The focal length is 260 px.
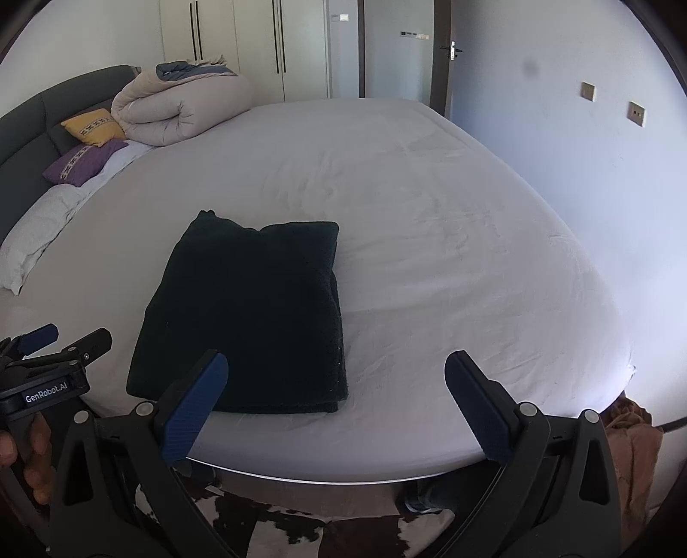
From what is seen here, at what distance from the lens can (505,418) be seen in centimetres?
6.5

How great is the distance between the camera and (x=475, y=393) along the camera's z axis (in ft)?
0.275

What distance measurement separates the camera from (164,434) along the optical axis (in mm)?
54
